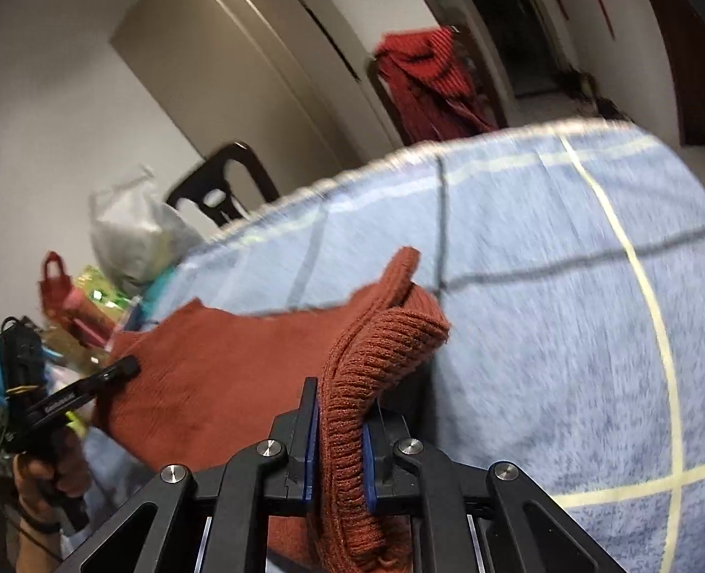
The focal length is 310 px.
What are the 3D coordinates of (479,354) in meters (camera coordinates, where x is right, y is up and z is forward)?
(0.082, -0.042, 0.184)

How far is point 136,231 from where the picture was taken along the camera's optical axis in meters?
0.726

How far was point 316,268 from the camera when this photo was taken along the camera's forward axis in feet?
1.143

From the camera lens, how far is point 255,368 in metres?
0.241

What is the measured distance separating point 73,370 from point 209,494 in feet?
2.544

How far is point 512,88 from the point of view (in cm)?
235.7

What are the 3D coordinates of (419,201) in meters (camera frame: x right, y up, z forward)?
(0.073, 0.094, 0.329)

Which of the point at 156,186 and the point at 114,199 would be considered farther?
the point at 156,186

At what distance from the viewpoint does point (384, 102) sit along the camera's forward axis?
3.091 feet

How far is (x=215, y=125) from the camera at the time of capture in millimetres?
1036

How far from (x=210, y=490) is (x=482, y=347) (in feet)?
0.574

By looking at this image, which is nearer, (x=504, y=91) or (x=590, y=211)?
(x=590, y=211)

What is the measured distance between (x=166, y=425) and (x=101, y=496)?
25.3 centimetres

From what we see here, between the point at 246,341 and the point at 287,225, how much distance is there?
231mm

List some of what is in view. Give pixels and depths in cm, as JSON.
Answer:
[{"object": "white plastic bag", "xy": [133, 232], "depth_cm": 72.3}, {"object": "garment", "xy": [214, 374], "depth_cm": 24.8}]

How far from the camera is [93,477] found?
0.944ft

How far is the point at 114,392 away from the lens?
23.0 cm

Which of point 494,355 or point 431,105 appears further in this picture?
point 431,105
